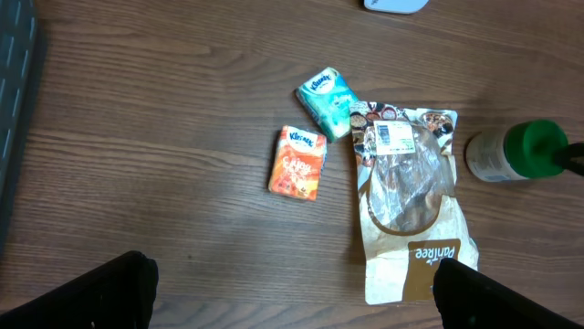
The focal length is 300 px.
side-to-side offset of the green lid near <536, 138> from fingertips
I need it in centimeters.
right by 27.3

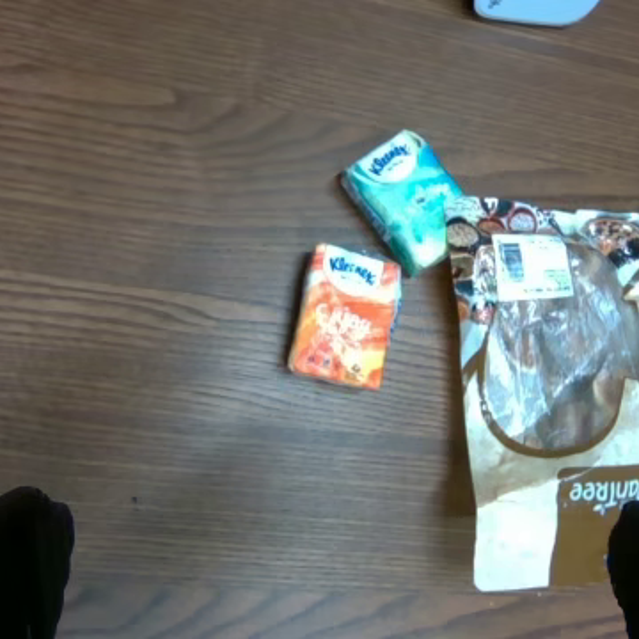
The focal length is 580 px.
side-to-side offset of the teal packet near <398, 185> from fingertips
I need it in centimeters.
right by 3.6

